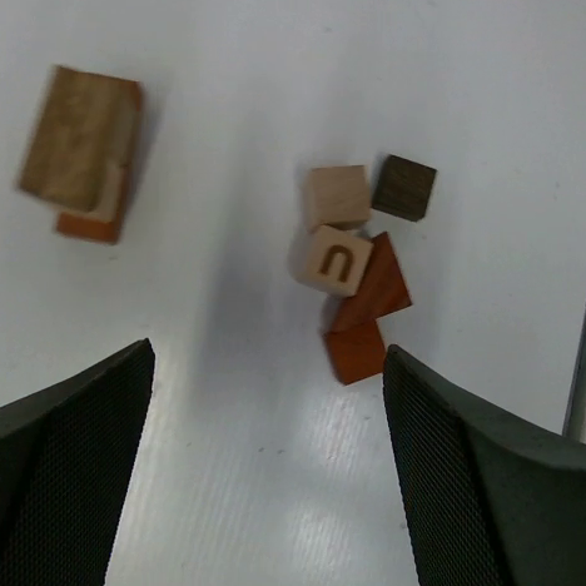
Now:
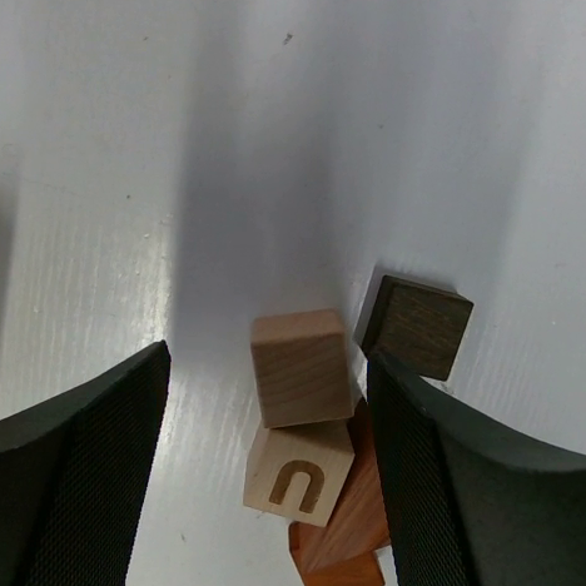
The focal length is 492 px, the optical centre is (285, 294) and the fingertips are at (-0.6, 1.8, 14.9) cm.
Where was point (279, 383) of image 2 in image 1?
[327, 193]
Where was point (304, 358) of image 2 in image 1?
[343, 178]
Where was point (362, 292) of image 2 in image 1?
[374, 163]
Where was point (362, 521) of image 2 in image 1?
[380, 288]
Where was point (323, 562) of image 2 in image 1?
[352, 322]
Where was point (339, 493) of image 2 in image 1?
[364, 270]
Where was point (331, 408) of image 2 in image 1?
[357, 211]
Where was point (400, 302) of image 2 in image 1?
[394, 165]
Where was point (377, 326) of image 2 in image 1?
[382, 181]
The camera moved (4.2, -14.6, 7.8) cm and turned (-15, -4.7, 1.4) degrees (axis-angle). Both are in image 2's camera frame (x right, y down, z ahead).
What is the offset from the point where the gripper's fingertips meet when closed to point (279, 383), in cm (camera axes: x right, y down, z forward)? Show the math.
Same point in image 1: (327, 193)
Lens distortion: small
Without the rotation = (327, 193) rotated by (15, 4.7, -1.4) degrees = (370, 44)
Disparity in y = 44 - 383 = -339 px
Pixels from centre = 44 - 294 = -250 px
Depth = (focal length · move down - pixels from centre · move ahead) / disparity = (492 · (-14.6) - (-250) · 7.8) / (-339) = (-7183.2 - (-1950)) / (-339) = -5233.2 / (-339) = 15.4 cm
Right of the camera = (x - centre x) · depth / focal length = (279 - 285) · 15.4 / 492 = -0.2 cm
Down from the camera = (y - centre y) · depth / focal length = (383 - 294) · 15.4 / 492 = 2.8 cm
Offset = (right, down, depth) - fingertips = (-0.2, 2.8, 15.4) - (-0.6, 1.8, 14.9) = (0.4, 1.0, 0.5) cm
Between the fingers? yes
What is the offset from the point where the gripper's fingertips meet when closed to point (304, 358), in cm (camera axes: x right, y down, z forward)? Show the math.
Same point in image 1: (343, 178)
Lens distortion: small
Without the rotation = (343, 178) rotated by (15, 4.7, -1.4) degrees = (388, 24)
Disparity in y = 24 - 358 = -334 px
Pixels from centre = 24 - 294 = -270 px
Depth = (focal length · move down - pixels from centre · move ahead) / disparity = (492 · (-14.6) - (-270) · 7.8) / (-334) = (-7183.2 - (-2106)) / (-334) = -5077.2 / (-334) = 15.2 cm
Right of the camera = (x - centre x) · depth / focal length = (304 - 285) · 15.2 / 492 = 0.6 cm
Down from the camera = (y - centre y) · depth / focal length = (358 - 294) · 15.2 / 492 = 2.0 cm
Offset = (right, down, depth) - fingertips = (0.6, 2.0, 15.2) - (-0.6, 1.8, 14.9) = (1.2, 0.2, 0.3) cm
Between the fingers? yes
